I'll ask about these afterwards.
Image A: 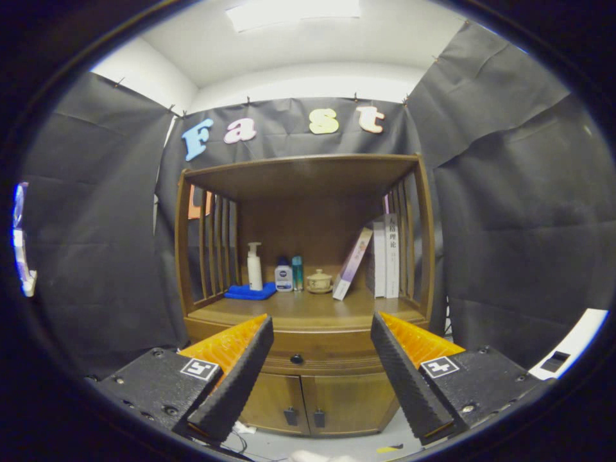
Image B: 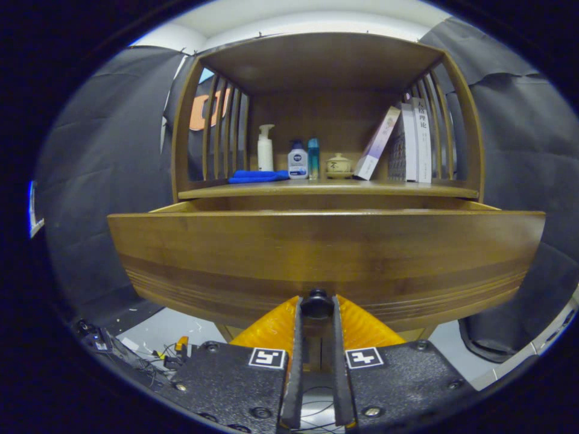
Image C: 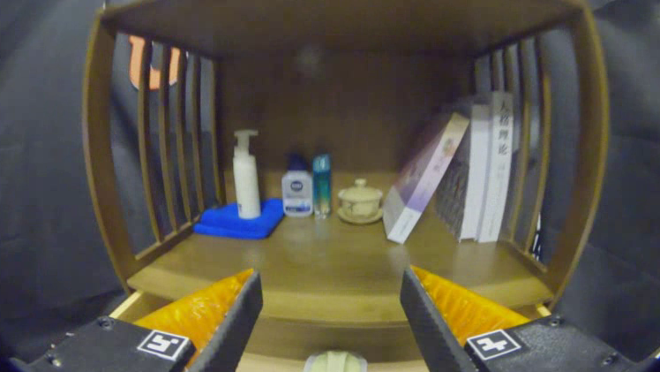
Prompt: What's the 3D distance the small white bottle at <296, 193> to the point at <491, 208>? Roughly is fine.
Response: about 36 cm

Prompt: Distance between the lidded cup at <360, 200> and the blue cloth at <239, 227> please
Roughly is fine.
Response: about 22 cm

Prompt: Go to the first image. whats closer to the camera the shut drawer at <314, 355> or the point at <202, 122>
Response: the shut drawer at <314, 355>

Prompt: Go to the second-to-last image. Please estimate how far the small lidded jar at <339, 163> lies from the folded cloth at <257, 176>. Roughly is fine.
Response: about 23 cm

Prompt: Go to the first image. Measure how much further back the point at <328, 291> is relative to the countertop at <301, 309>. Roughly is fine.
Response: about 15 cm

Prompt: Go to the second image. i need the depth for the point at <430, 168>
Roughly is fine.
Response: about 38 cm

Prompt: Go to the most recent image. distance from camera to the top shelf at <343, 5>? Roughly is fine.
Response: about 28 cm

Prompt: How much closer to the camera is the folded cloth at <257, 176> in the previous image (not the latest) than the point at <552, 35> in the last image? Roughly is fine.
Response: 13 cm

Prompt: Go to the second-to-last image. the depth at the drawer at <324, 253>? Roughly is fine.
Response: about 14 cm

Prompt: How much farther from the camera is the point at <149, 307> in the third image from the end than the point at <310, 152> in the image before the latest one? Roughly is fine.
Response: 36 cm

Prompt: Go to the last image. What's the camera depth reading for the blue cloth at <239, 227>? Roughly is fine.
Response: about 48 cm

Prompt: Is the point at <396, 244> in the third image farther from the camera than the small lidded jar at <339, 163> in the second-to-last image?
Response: no

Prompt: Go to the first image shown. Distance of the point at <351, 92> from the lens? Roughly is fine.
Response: about 131 cm

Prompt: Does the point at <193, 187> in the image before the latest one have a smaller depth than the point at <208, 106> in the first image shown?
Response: yes

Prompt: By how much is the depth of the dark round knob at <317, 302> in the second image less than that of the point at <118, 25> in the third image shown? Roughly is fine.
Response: 12 cm

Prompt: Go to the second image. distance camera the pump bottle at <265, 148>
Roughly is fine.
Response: about 55 cm

